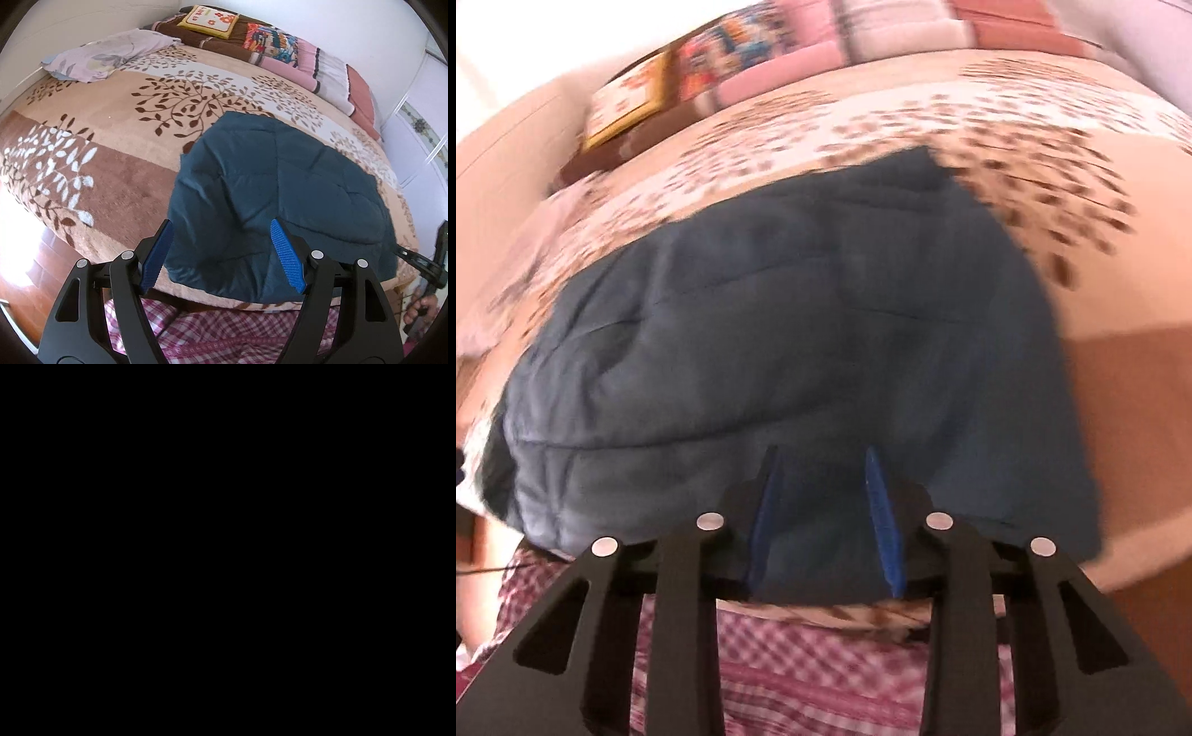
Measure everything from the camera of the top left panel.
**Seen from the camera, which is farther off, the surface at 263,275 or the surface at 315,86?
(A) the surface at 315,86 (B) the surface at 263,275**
A

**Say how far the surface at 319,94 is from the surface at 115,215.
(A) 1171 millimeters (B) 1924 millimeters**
A

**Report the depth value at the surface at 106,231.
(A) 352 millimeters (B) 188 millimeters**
B

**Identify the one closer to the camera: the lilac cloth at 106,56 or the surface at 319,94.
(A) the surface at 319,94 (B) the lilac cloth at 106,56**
B

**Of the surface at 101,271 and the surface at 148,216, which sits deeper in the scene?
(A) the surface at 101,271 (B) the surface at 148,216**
B

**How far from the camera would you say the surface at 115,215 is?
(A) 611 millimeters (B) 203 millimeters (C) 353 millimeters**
B

